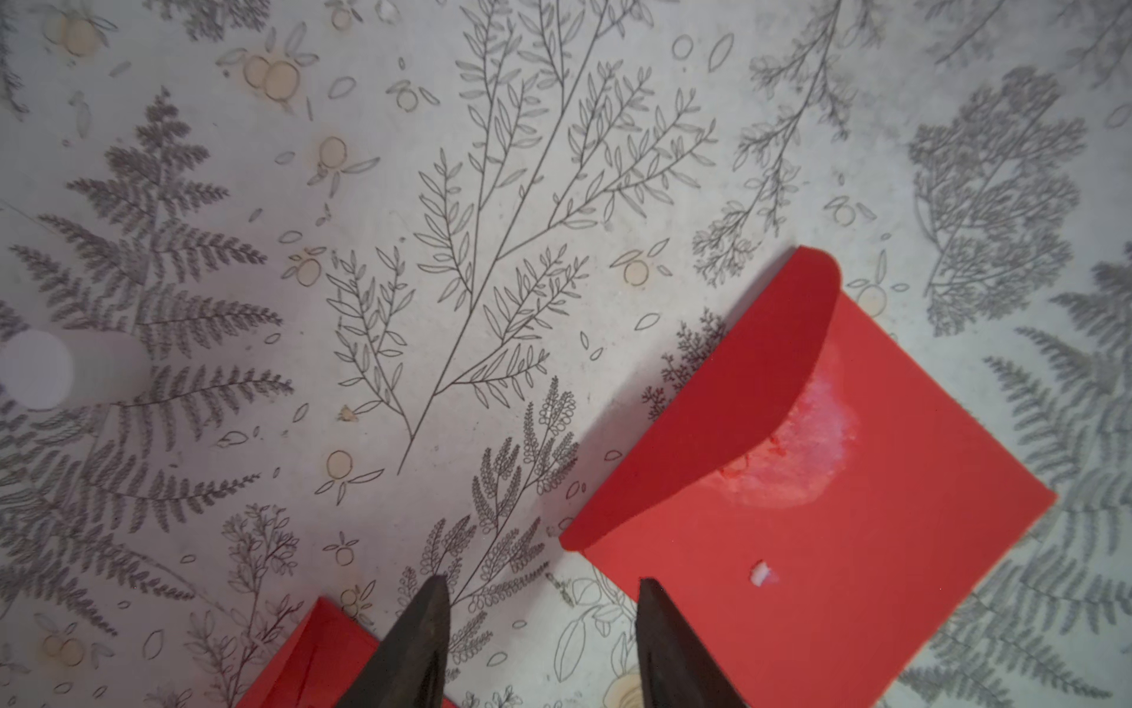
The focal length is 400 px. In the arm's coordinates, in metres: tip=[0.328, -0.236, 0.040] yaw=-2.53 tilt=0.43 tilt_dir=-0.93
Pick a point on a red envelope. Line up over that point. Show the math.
Red envelope: at (811, 463)
Spot straight below the gripper: (553, 536)
Error right in the picture ≈ 0.076 m
Error up in the picture ≈ 0.023 m
Picture right, in the arm's axes = (cos(yaw), sin(yaw)) = (cos(-2.53), sin(-2.53)) = (-0.819, -0.574)
Picture up, in the arm's axes = (-sin(yaw), cos(yaw)) = (0.574, -0.819)
Move = error right × picture right + error up × picture up = 0.076 × (-0.819, -0.574) + 0.023 × (0.574, -0.819) = (-0.049, -0.062) m
New position = tip + move = (0.328, -0.236) + (-0.049, -0.062) = (0.279, -0.298) m
Length of the move = √((-0.049)² + (-0.062)²) = 0.079 m
Lined up already (within 0.02 m)? 0.079 ≥ 0.02, so no
